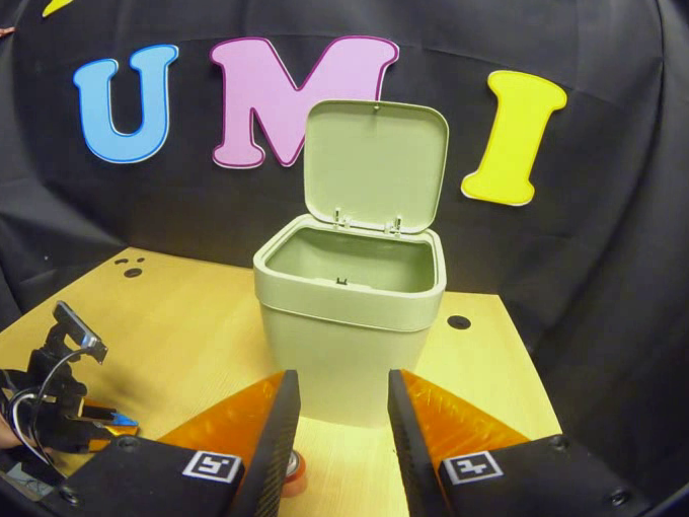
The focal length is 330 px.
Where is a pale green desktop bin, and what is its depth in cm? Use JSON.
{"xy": [378, 205], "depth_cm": 44.5}
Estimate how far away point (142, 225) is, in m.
0.746
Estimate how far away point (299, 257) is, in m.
0.481
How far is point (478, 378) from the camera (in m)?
0.476
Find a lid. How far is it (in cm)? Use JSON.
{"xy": [373, 142], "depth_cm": 40.6}
